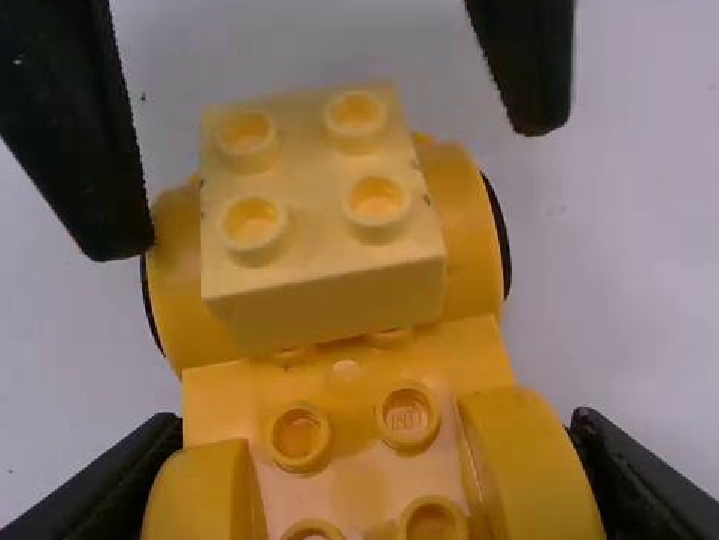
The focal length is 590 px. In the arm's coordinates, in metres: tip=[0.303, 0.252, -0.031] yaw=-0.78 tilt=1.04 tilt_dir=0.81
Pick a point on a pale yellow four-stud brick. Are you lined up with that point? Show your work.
Pale yellow four-stud brick: pixel (324, 297)
Spot straight below the gripper: (374, 445)
Gap right in the picture ≈ -0.006 m
Gap up in the picture ≈ 0.013 m
Picture right, in the arm's axes = (cos(yaw), sin(yaw)) = (cos(-0.78), sin(-0.78)) = (0.711, -0.703)
Picture up, in the arm's axes = (-sin(yaw), cos(yaw)) = (0.703, 0.711)
Move = gap right * picture right + gap up * picture up = -0.006 * (0.711, -0.703) + 0.013 * (0.703, 0.711) = (0.005, 0.013) m
Goal = tip + move = (0.303, 0.252) + (0.005, 0.013) = (0.308, 0.265) m
Distance to move = sqrt(0.005^2 + 0.013^2) = 0.014 m
Lined up (within 0.02 m)? 0.014 < 0.02, so yes
